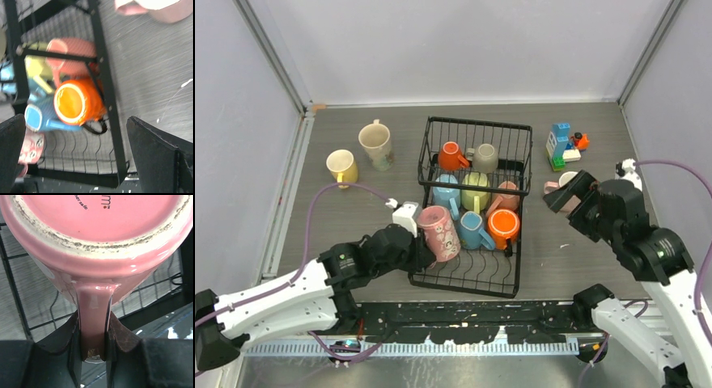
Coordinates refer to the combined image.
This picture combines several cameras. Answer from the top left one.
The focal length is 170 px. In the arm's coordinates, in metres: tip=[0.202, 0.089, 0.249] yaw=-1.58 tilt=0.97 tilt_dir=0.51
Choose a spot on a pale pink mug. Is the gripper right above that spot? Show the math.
Pale pink mug: at (172, 13)
Spot straight below the gripper: (148, 100)
Offset right in the image ≈ 0.050 m
Offset up in the image ≈ 0.130 m
Image right, in the arm's axes = (cos(yaw), sin(yaw)) = (cos(-1.58), sin(-1.58)) = (-0.009, -1.000)
Image up, in the arm's axes = (-sin(yaw), cos(yaw)) = (1.000, -0.009)
Move = offset right · image right + offset up · image up = 0.050 · (-0.009, -1.000) + 0.130 · (1.000, -0.009) = (0.130, -0.051) m
New position = tip + move = (0.202, 0.089) + (0.130, -0.051) = (0.332, 0.038) m
Distance to move = √(0.130² + (-0.051)²) = 0.140 m
Lined up (within 0.02 m)? 0.140 ≥ 0.02, so no
